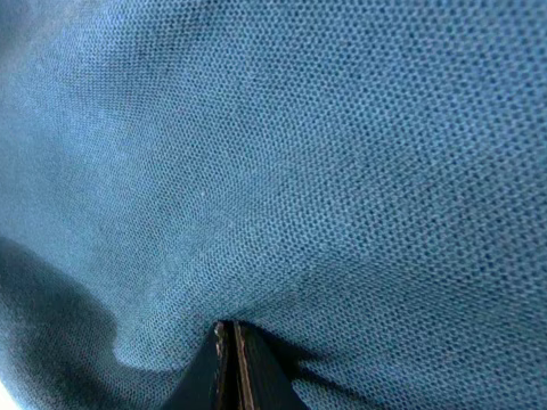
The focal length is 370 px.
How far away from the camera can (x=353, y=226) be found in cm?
7.4

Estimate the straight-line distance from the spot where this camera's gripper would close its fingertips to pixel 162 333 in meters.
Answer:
0.024

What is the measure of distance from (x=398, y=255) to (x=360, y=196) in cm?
1.3

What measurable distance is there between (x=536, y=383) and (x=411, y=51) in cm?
6.0

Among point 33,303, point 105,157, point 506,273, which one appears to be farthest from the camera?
point 33,303

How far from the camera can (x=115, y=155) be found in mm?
107

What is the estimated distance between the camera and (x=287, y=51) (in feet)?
0.250

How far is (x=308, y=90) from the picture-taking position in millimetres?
76

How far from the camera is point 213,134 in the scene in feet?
0.291

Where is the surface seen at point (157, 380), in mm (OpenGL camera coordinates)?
(-34, -52, -107)

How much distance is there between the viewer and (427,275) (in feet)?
0.233

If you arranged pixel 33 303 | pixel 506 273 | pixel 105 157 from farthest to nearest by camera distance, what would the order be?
pixel 33 303 > pixel 105 157 > pixel 506 273

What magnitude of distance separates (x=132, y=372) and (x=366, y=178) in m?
0.093

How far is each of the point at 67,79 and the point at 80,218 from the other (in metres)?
0.047

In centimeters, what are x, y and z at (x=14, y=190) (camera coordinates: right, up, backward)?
(-10.6, 0.6, -14.1)

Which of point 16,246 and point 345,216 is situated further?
point 16,246

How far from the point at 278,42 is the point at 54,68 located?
0.075m

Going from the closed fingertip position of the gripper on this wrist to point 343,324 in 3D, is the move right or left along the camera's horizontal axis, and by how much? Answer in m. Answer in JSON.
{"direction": "right", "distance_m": 0.023}

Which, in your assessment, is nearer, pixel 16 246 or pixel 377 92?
pixel 377 92

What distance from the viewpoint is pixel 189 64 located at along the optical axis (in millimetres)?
86

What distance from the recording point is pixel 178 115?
92 mm

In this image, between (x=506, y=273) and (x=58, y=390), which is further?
(x=58, y=390)

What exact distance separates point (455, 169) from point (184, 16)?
2.57 inches

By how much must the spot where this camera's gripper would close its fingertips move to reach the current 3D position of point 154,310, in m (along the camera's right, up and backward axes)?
(-0.026, 0.004, -0.009)

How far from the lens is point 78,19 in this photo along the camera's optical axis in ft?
0.316

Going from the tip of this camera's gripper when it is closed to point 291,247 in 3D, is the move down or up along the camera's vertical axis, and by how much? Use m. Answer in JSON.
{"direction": "up", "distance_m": 0.025}

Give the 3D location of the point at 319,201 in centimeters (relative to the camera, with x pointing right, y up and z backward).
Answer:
(0.9, 0.1, -7.7)
